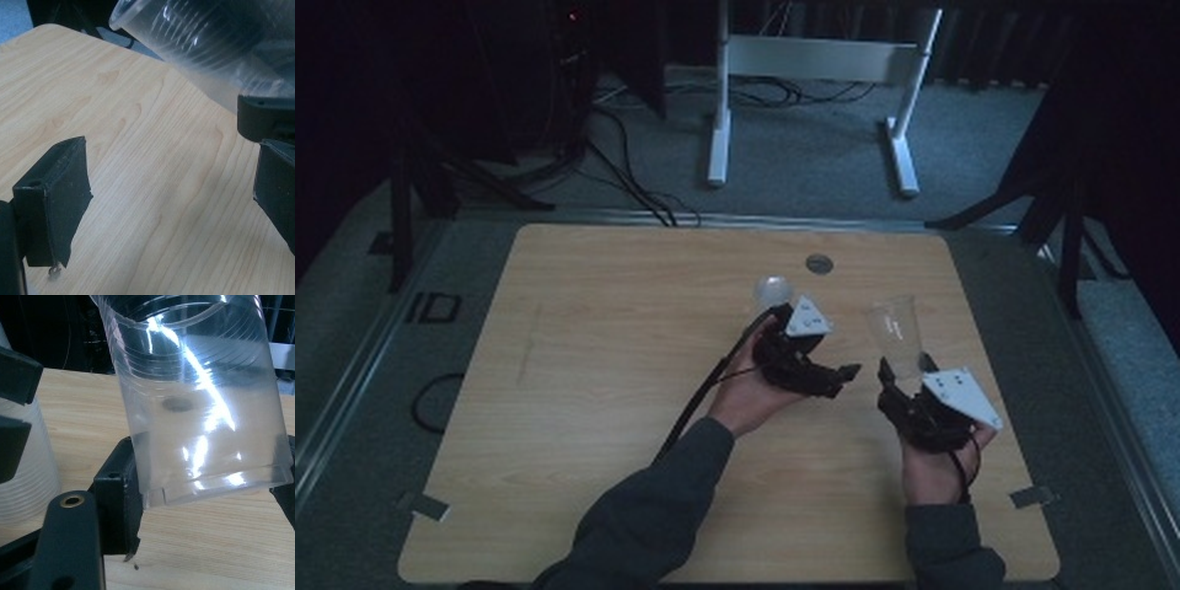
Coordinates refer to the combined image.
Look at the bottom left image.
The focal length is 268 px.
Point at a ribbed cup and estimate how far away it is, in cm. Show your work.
Position in the image: (202, 406)
Opposite edges: (124, 403), (274, 372)
Apparent size = sqrt((274 - 124)**2 + (403 - 372)**2) = 153 px
True size ~ 4.8 cm
Depth = focal length * true size / apparent size = 268 * 4.8 / 153 = 8.4 cm
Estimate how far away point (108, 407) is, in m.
0.393
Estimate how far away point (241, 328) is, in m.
0.079
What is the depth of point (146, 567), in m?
0.196
